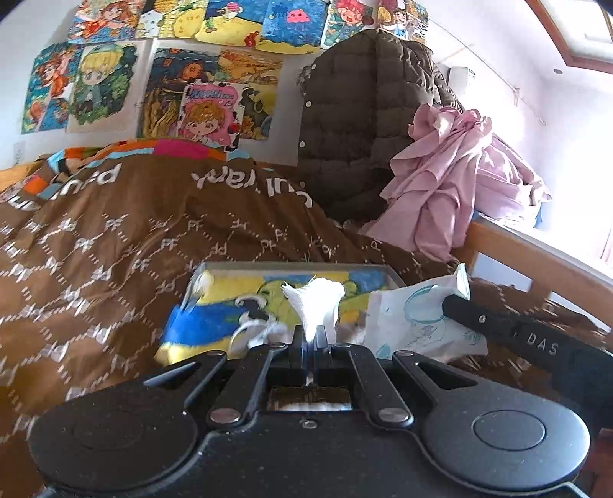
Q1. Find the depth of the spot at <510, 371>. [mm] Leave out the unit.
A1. 295

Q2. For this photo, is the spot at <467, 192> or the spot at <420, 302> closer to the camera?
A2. spot at <420, 302>

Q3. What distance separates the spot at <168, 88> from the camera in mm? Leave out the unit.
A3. 830

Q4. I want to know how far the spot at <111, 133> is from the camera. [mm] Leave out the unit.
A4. 799

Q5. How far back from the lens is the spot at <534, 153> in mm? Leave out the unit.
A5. 1951

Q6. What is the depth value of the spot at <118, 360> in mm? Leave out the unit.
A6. 284

